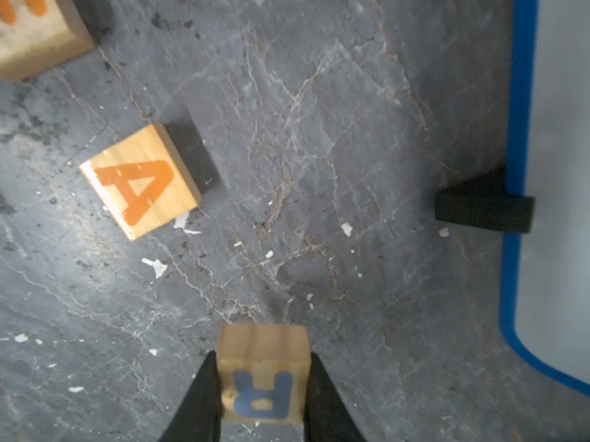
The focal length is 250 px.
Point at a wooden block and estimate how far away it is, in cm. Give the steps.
Position in the image: (263, 353)
Endpoints: (218, 373), (309, 375)
Span in pixels = sqrt((309 - 218)^2 + (375 - 373)^2) = 91 px
Real span ≈ 2.8 cm
Depth = focal length * real span / span in pixels = 250 * 2.8 / 91 = 7.7 cm
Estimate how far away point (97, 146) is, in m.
0.095
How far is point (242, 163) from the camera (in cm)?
10.3
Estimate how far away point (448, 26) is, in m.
0.096
